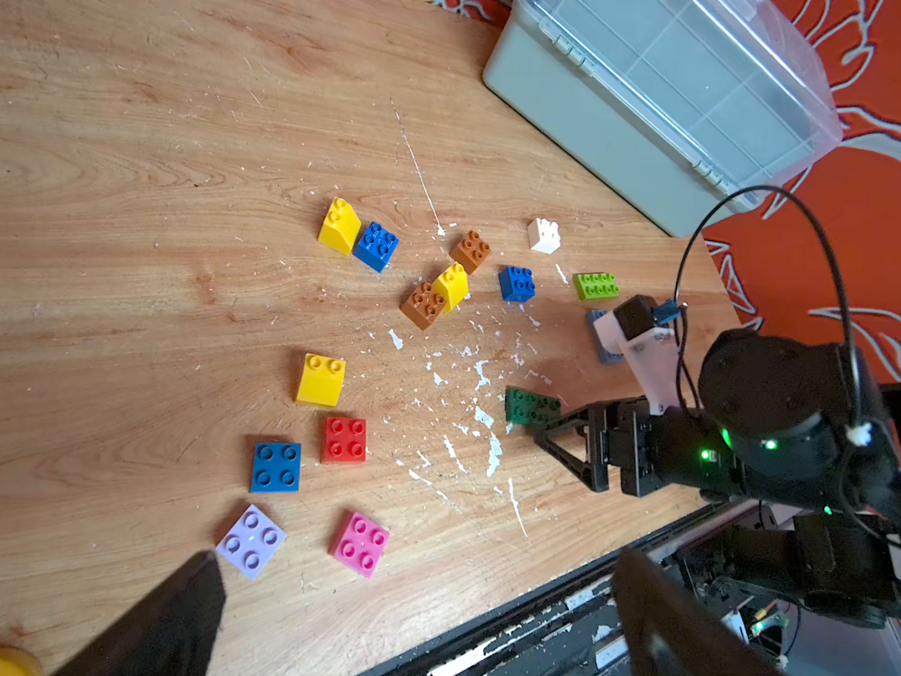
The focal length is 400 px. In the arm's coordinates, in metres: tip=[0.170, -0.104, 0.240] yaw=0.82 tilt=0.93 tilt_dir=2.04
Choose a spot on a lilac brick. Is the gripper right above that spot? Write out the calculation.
Lilac brick: at (248, 546)
Spot straight below the gripper: (288, 536)
Error right in the picture ≈ -0.024 m
Error up in the picture ≈ -0.005 m
Picture right, in the arm's axes = (cos(yaw), sin(yaw)) = (cos(0.82), sin(0.82)) = (0.682, 0.731)
Picture up, in the arm's axes = (-sin(yaw), cos(yaw)) = (-0.731, 0.682)
Move = error right · picture right + error up · picture up = -0.024 · (0.682, 0.731) + (-0.005) · (-0.731, 0.682) = (-0.013, -0.021) m
Target = tip + move = (0.170, -0.104) + (-0.013, -0.021) = (0.157, -0.125) m
Length of the move = √((-0.013)² + (-0.021)²) = 0.025 m
Lined up (within 0.02 m)? 0.025 ≥ 0.02, so no
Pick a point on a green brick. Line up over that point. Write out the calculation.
Green brick: at (536, 410)
Spot straight below the gripper: (288, 536)
Error right in the picture ≈ 0.237 m
Error up in the picture ≈ 0.105 m
Picture right, in the arm's axes = (cos(yaw), sin(yaw)) = (cos(0.82), sin(0.82)) = (0.682, 0.731)
Picture up, in the arm's axes = (-sin(yaw), cos(yaw)) = (-0.731, 0.682)
Move = error right · picture right + error up · picture up = 0.237 · (0.682, 0.731) + 0.105 · (-0.731, 0.682) = (0.085, 0.245) m
Target = tip + move = (0.170, -0.104) + (0.085, 0.245) = (0.255, 0.141) m
Length of the move = √(0.085² + 0.245²) = 0.259 m
Lined up before the move (within 0.02 m)? 0.259 ≥ 0.02, so no
